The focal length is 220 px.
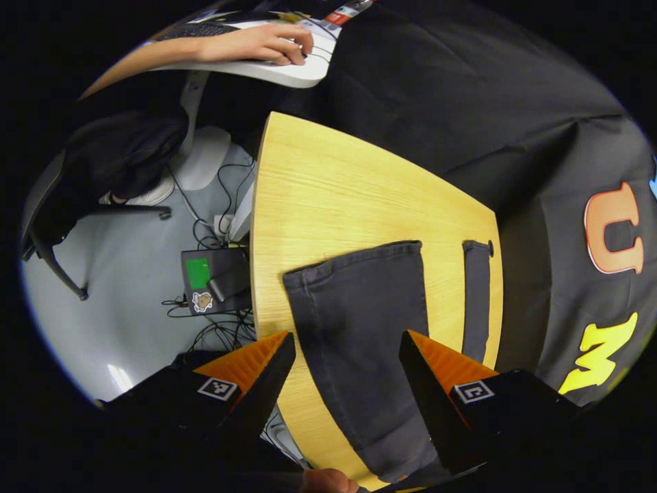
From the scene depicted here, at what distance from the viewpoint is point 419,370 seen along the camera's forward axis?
9.6 centimetres

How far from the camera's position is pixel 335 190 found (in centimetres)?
19.6

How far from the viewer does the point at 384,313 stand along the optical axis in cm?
20.2

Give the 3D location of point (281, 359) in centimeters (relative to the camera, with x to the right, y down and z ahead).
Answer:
(-3.0, 7.6, 11.4)

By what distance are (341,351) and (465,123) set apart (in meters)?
0.812

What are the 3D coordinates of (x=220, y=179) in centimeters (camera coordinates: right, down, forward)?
(-48.3, -33.4, 84.5)

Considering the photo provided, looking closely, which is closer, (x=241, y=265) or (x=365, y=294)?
(x=365, y=294)

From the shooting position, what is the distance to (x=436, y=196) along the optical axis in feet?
0.988

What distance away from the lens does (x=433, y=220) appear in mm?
285

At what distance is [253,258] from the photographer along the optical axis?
0.151 m

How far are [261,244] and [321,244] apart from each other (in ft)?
0.167

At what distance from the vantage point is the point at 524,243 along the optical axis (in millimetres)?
507

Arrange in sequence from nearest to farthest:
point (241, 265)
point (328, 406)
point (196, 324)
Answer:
point (328, 406) < point (241, 265) < point (196, 324)

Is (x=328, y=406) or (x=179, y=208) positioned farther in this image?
(x=179, y=208)

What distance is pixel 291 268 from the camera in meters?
0.164

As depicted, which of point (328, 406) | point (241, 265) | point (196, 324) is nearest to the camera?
point (328, 406)

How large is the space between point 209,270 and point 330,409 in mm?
389

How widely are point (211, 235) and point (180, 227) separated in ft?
0.461

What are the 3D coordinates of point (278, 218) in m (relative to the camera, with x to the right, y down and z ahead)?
(-0.039, -0.024, 0.164)

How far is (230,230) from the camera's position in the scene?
73.1cm

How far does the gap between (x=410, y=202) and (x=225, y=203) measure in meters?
0.808

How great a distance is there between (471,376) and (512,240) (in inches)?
29.01
